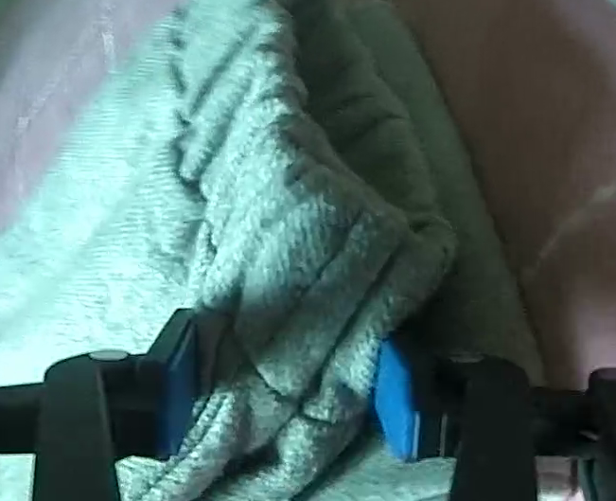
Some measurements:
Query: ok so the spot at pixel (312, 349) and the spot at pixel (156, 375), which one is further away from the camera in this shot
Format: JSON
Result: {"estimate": "spot at pixel (312, 349)"}
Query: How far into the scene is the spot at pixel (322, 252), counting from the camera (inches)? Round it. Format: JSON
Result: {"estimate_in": 5}
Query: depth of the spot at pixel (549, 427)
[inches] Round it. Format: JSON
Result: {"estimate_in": 3}
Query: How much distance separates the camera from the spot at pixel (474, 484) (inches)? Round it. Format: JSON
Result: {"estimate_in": 3}
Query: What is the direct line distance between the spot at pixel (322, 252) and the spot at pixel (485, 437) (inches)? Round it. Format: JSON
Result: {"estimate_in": 2}
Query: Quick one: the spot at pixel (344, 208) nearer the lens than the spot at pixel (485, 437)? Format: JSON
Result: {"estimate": false}
